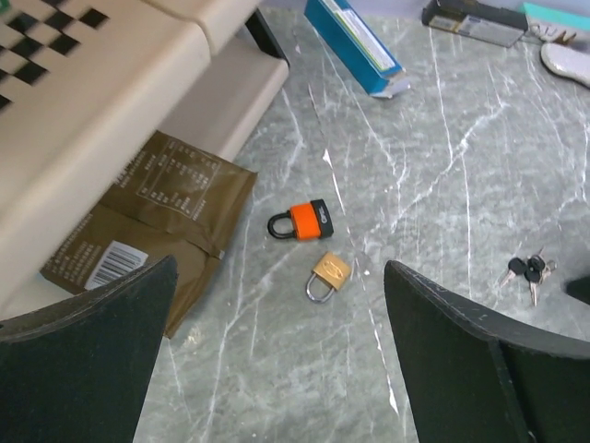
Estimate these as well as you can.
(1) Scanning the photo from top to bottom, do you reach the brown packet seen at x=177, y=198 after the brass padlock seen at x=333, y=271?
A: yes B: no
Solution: B
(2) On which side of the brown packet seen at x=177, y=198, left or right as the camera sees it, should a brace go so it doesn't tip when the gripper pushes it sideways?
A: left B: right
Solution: A
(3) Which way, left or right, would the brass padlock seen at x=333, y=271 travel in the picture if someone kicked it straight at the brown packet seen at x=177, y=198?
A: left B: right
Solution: A
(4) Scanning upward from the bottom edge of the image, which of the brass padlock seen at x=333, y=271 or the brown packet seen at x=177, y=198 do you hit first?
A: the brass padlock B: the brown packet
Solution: A
